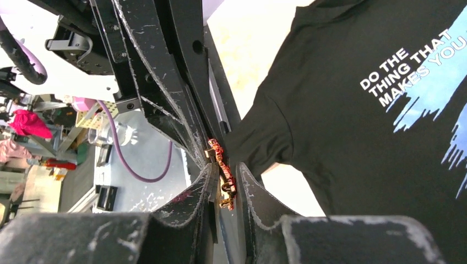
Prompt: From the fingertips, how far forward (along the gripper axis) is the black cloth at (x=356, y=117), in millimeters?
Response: 132 mm.

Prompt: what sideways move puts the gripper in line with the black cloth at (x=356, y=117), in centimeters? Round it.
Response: Right by 16 cm.

